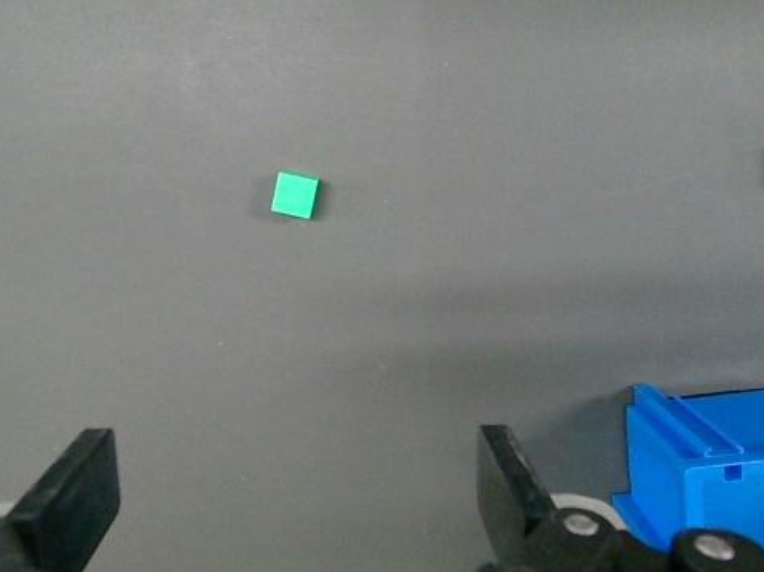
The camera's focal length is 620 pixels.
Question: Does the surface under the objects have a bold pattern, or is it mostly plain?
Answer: It is mostly plain, with a few tiny pale specks.

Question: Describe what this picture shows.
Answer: A small green cube sits on a plain grey surface, with a blue plastic bin at the lower right and the black fingers of a gripper along the bottom edge.

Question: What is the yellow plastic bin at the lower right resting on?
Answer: The bin there is blue, not yellow, and it is resting on the grey surface.

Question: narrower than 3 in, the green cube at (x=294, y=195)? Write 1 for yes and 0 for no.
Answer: 1

